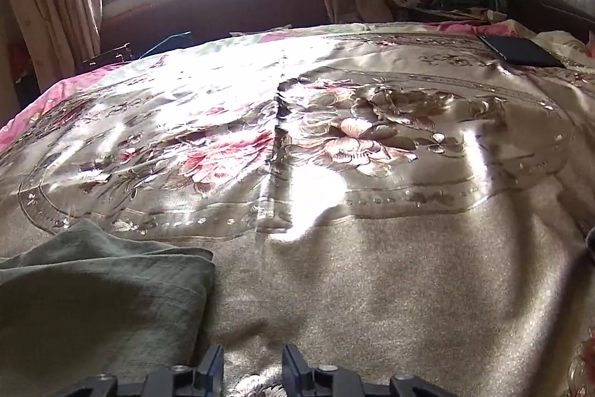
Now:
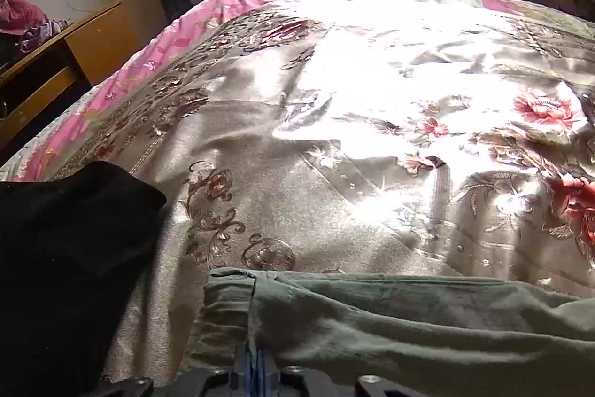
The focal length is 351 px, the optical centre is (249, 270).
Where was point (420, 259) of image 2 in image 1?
hidden
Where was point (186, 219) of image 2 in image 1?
out of view
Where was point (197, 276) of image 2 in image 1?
out of view
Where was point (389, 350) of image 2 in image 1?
out of view
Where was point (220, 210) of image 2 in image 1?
out of view
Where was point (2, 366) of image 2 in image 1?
out of view
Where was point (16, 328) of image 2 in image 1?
out of view
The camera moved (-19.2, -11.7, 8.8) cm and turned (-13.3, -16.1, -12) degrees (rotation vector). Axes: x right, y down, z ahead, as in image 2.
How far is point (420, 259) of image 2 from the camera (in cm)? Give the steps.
Match in image 1: hidden, so can't triangulate
Depth by eye ~ 22.0 cm
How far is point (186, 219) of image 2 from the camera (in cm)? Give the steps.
Match in image 1: out of view, so can't triangulate
Depth by eye ~ 29.7 cm
